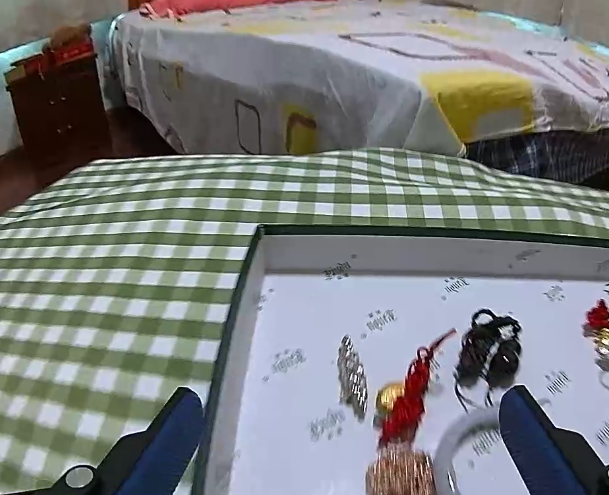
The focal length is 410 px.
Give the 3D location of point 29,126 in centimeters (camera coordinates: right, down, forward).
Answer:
(-131.0, -59.3, 153.6)

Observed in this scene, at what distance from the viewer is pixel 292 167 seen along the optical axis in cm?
37.9

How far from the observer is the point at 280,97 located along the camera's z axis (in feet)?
2.074

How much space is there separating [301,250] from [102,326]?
138 millimetres

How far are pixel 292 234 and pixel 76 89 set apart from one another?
1.887 metres

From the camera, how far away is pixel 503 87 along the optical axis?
0.465 meters

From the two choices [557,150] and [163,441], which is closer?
[163,441]

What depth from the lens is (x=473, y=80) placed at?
44.7 cm

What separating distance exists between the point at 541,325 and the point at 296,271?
16.0 cm

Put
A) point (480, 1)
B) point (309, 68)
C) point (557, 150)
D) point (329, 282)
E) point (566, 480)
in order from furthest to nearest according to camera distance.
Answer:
point (480, 1), point (557, 150), point (309, 68), point (329, 282), point (566, 480)

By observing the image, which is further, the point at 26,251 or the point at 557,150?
the point at 557,150

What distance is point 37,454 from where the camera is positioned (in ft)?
0.530

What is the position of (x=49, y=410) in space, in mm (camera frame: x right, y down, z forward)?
(-148, 87, 183)

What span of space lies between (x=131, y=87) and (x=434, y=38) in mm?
1291

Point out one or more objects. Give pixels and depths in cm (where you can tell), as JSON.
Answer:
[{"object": "green checked cloth", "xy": [41, 320], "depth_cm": 23.9}, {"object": "red tassel charm", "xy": [412, 389], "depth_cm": 17.6}, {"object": "white bangle", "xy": [474, 492]}, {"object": "green-walled tray", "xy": [219, 386], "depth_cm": 16.5}, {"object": "silver rhinestone clip", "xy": [352, 376], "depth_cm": 19.9}, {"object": "bed", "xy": [385, 83], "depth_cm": 44.7}]

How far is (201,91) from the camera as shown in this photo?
2.975 feet

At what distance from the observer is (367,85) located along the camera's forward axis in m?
0.472

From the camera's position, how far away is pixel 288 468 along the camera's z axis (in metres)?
0.160
